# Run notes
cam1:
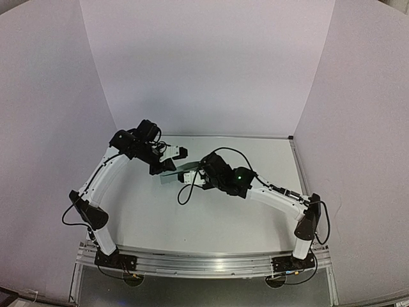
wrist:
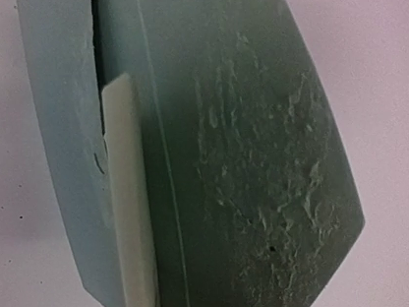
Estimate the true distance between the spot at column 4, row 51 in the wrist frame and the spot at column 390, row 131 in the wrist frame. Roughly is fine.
53 centimeters
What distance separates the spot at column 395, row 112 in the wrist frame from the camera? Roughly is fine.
47 centimeters
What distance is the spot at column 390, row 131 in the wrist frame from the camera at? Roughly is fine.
47 centimeters
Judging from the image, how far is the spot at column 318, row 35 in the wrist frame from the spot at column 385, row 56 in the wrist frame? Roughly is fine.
12 centimeters
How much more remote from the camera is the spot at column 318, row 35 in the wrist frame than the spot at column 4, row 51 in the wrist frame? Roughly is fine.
23 centimeters
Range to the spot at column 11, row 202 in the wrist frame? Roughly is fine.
31 centimeters
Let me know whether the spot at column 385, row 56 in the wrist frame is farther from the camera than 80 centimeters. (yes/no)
no
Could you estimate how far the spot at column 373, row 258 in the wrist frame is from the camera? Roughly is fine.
47 centimeters
